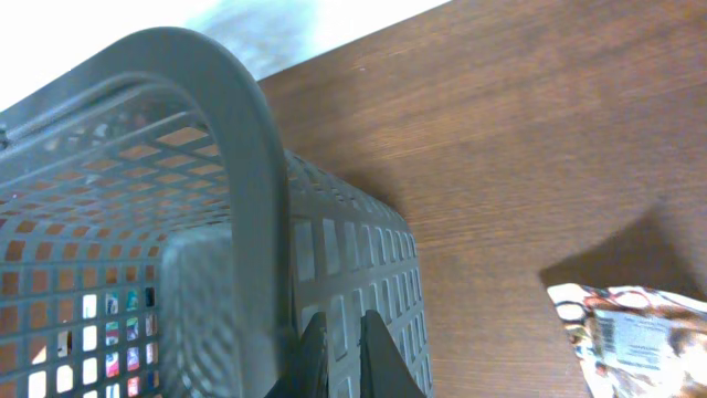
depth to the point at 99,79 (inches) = 5.4
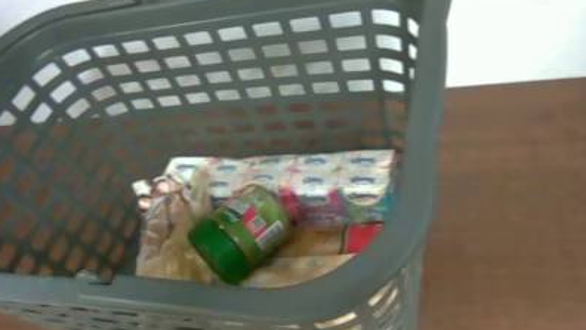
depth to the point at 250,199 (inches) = 18.5
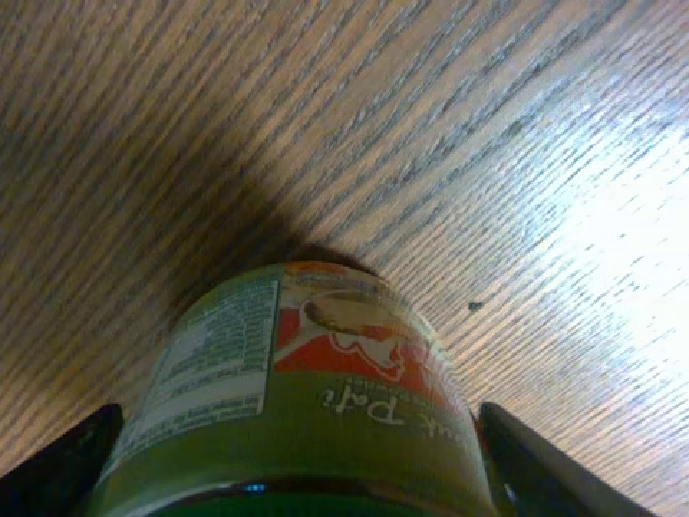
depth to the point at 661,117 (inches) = 3.8
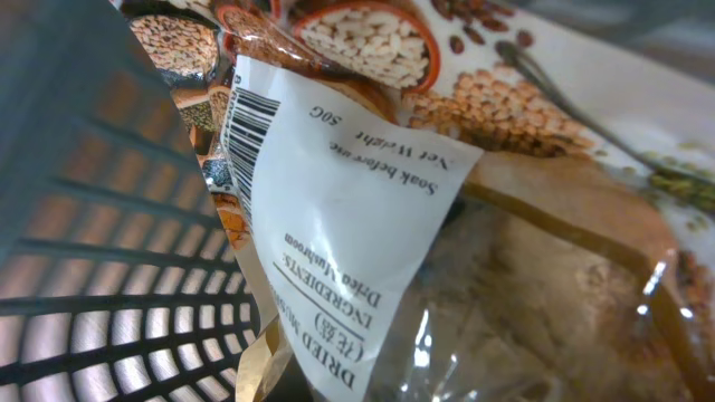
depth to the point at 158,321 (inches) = 10.7
